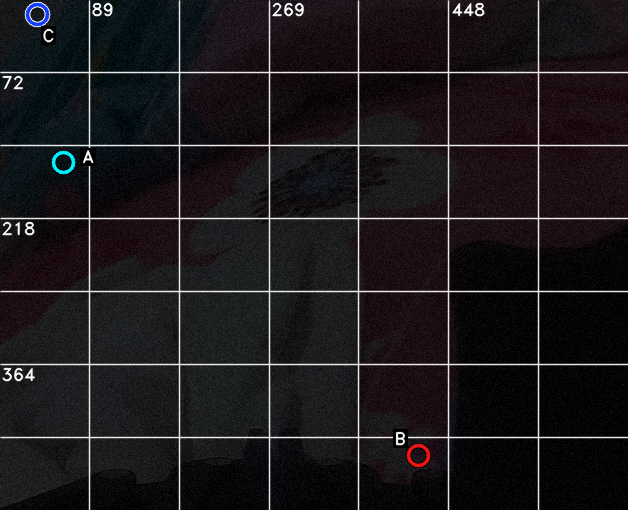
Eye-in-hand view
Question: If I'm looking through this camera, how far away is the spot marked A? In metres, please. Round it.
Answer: 0.56 m

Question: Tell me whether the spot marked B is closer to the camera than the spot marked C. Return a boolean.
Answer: true

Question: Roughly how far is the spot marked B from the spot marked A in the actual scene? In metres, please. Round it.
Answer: 0.58 m

